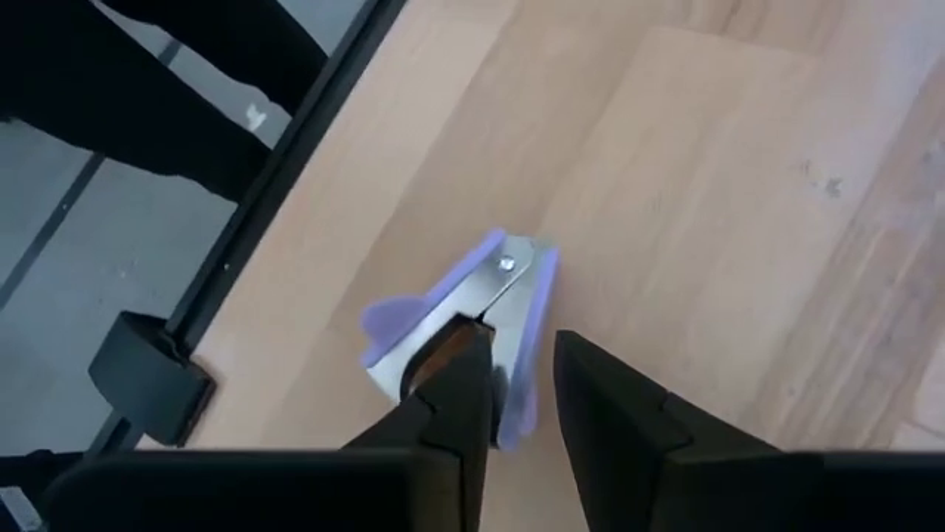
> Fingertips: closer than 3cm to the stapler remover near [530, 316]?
Yep
